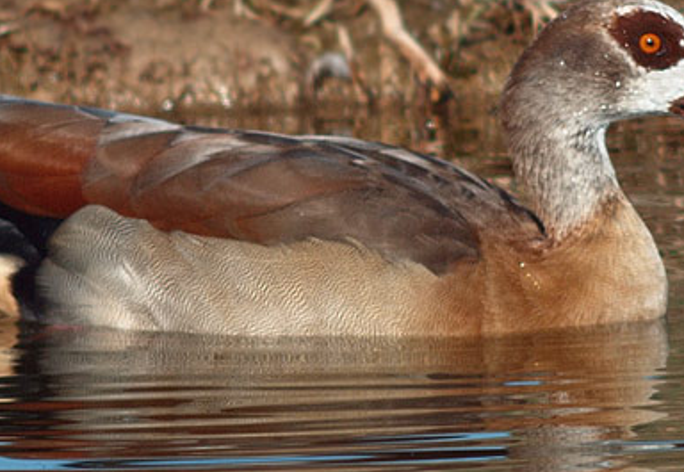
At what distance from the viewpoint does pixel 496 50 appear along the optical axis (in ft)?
43.8

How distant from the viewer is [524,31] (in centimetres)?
1329

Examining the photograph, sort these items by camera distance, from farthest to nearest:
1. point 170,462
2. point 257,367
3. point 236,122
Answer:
point 236,122 > point 257,367 > point 170,462

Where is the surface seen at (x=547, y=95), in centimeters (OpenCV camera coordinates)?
(81, -56, 877)

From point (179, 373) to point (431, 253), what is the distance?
1096 mm

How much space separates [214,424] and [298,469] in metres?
0.71

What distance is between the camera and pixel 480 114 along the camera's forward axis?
1303 centimetres

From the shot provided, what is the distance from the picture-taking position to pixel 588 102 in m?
8.73

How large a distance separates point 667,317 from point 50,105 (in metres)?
2.55

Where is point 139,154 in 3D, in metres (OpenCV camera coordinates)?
(-0.77, -0.31, 8.47)

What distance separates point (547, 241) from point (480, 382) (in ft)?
4.65

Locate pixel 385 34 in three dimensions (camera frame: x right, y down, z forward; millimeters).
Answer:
(258, -1192, 13133)

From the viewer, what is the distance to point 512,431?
6439 millimetres

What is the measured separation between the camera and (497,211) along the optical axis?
8.53 meters

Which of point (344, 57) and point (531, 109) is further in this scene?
point (344, 57)

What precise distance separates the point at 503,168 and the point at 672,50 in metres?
2.64

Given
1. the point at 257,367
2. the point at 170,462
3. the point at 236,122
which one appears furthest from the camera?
the point at 236,122

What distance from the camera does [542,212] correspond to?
874cm

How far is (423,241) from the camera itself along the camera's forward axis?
8.10 m

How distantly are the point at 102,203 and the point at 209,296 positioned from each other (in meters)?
0.57

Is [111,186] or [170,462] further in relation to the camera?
[111,186]

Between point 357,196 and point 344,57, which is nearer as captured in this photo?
point 357,196

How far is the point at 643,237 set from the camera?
853cm
